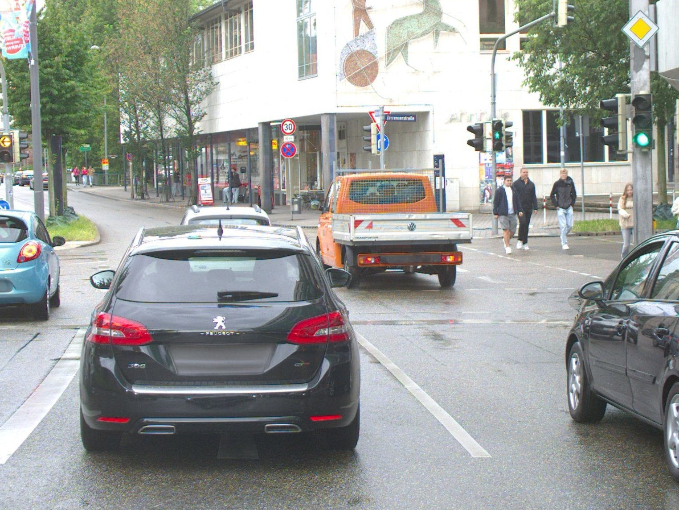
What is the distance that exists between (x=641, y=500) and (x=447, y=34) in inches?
1907

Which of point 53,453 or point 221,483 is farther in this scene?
point 53,453

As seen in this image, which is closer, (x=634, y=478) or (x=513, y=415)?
(x=634, y=478)

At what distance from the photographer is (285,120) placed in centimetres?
6456

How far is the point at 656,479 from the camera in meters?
8.98

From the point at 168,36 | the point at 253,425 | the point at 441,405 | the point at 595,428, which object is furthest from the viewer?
the point at 168,36

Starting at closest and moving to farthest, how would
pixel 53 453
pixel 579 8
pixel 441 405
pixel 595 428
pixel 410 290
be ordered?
pixel 53 453, pixel 595 428, pixel 441 405, pixel 410 290, pixel 579 8

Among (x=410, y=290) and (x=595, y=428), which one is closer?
(x=595, y=428)

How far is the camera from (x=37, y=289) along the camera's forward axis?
65.0 ft

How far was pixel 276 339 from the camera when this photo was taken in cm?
891

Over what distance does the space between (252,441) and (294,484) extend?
1.12 feet

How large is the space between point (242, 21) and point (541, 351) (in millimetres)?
62077

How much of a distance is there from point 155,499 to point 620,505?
8.29 feet

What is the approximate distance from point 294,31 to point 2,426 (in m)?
50.4

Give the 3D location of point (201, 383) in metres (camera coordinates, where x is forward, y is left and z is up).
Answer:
(8.84, 0.80, -0.74)

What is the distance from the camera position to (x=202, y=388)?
886 centimetres

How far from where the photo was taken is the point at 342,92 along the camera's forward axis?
5474cm

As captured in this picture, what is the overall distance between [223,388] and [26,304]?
38.4 ft

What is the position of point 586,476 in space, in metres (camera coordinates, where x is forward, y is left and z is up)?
(9.08, -1.46, -1.30)

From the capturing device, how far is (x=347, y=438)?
955 cm

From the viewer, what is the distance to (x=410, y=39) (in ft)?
181

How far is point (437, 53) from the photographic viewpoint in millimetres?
55672

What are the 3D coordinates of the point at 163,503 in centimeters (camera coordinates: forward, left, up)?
(841, 97, -136)
